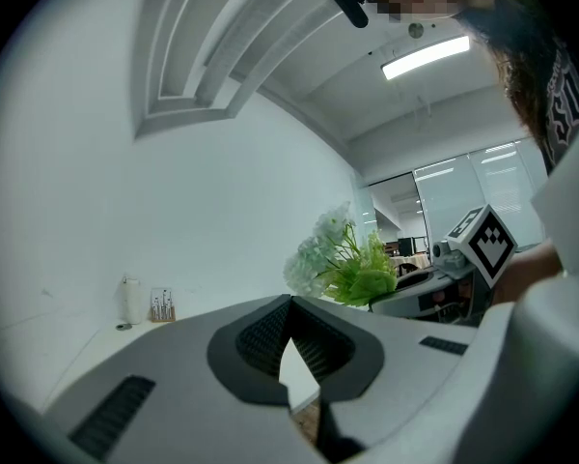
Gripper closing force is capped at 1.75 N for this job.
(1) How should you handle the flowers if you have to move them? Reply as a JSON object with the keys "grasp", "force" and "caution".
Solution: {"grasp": "hold the stems or whatever supports them, not the petals", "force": "gentle", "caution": "move slowly so the petals and leaves are not crushed or knocked"}
(2) Report the depth value at the spot at pixel 282,98. Round it.
Solution: 1.6 m or so.
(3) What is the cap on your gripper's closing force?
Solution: 1.75 N
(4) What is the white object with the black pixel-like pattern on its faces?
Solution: It is a cube carrying black-and-white fiducial markers.
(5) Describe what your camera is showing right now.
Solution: A wide-angle view from the gripper shows its dark jaws in front, a bunch of pale flowers with green leaves, a white wall, a cube with a black-and-white marker pattern, and part of a person at the right, in a bright room with ceiling lights.
(6) What's the range from the camera to the spot at pixel 398,109? Round it.
Solution: I'd say 1.9 m.
(7) Give me the direct distance from the spot at pixel 411,204 to the flowers located at 344,263. Round it.
Solution: I get 5.5 m.
(8) camera to the spot at pixel 267,231 distance pls
Round it.
Solution: About 0.9 m from the camera.
